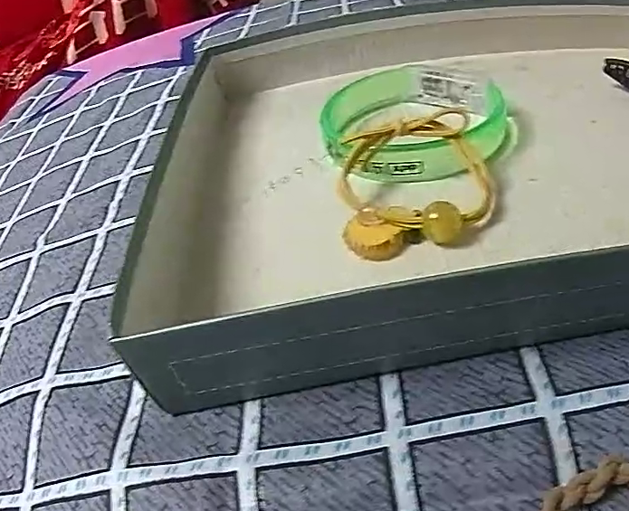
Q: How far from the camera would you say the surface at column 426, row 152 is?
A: 19.9 centimetres, roughly.
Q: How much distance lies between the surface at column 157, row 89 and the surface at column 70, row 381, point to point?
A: Looks like 24.4 centimetres.
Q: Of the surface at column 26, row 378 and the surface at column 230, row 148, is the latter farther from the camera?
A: yes
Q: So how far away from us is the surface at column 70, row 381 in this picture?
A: Estimated at 17.7 centimetres.
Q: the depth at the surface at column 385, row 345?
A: About 13.8 centimetres.
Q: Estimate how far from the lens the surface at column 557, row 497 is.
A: The camera is 10.9 centimetres from the surface at column 557, row 497.
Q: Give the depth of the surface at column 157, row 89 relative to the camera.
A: About 36.4 centimetres.
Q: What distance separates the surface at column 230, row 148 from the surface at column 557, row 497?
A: Just about 20.6 centimetres.
